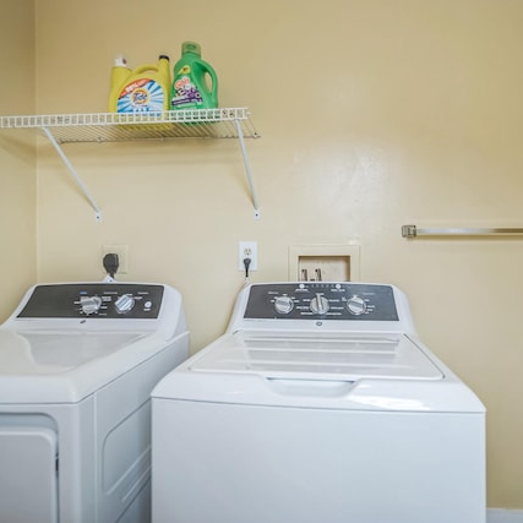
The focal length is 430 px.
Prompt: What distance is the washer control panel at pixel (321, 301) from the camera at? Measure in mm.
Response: Approximately 1481 mm.

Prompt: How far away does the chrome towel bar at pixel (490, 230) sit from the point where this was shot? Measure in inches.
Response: Roughly 64.4 in from the viewpoint.

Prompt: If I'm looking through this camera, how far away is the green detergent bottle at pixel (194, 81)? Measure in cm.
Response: Maybe 152.5 cm.

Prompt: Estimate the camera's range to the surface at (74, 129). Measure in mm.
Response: Depth: 1716 mm.

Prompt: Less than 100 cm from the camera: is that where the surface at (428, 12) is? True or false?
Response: false

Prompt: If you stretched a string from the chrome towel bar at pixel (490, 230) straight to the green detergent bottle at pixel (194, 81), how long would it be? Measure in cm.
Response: Approximately 123.5 cm.

